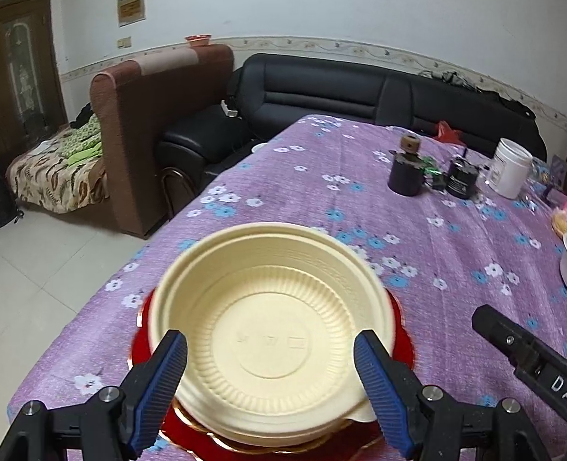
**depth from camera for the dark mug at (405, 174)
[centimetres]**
Roughly 42.6 centimetres from the viewpoint.

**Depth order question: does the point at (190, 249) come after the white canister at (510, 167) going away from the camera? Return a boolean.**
false

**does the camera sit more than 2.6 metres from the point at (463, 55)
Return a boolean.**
false

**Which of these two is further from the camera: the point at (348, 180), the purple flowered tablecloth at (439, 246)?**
It's the point at (348, 180).

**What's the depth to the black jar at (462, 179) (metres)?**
Depth: 0.441 metres.

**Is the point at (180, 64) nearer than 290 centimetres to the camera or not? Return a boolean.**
true

